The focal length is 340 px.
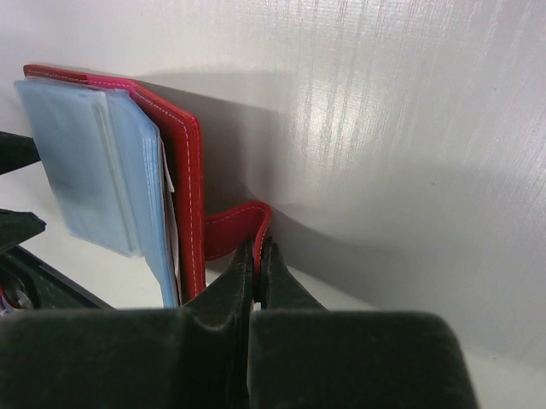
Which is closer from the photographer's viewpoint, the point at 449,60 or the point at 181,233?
the point at 449,60

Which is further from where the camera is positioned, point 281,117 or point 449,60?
point 281,117

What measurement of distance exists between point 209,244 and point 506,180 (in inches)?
4.43

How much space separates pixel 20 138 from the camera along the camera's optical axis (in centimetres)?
18.1

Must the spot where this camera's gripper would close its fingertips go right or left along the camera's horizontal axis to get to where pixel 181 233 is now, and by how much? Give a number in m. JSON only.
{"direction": "left", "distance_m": 0.032}

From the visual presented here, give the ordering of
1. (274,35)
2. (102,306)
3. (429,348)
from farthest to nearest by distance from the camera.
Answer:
1. (102,306)
2. (274,35)
3. (429,348)

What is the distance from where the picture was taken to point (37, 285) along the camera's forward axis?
35.7 cm

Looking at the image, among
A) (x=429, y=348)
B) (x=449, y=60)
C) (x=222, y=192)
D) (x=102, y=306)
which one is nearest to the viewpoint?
(x=429, y=348)

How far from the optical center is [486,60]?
0.271ft

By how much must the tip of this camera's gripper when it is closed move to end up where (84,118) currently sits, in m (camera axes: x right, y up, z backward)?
(-0.082, 0.060, -0.003)

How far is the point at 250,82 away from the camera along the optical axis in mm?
119

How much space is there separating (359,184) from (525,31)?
0.058 meters

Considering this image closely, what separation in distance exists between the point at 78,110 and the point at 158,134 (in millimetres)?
66

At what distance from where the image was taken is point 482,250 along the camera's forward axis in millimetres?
103

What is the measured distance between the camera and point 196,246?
0.446 ft

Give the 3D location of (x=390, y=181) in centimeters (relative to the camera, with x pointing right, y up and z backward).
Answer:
(3.7, 0.8, -10.9)

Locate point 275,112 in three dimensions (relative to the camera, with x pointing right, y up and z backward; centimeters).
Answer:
(0.0, 3.3, -12.0)

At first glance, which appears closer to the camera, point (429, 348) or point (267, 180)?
point (429, 348)

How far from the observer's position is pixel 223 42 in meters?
0.118

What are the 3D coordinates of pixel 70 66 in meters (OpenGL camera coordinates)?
(-0.103, 0.071, -0.167)

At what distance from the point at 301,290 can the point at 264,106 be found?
6.7 cm

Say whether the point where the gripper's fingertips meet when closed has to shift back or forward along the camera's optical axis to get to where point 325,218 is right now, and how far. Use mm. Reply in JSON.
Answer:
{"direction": "back", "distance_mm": 21}

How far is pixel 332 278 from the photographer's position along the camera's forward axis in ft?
0.458

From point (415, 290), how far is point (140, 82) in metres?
0.142

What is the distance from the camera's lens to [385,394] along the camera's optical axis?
2.9cm

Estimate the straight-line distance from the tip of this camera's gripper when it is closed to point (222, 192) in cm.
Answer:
3.1

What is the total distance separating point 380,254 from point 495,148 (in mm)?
51
